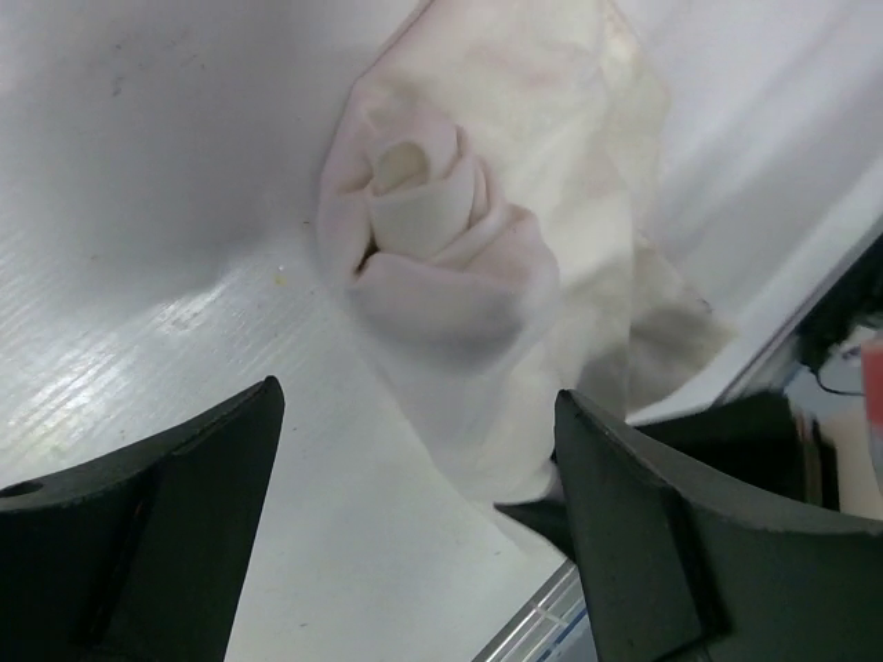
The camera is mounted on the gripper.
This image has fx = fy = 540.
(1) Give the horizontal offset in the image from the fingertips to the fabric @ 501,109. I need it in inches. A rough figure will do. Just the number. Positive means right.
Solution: 1
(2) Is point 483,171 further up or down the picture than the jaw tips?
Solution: up
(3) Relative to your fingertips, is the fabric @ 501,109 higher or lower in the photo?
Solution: higher
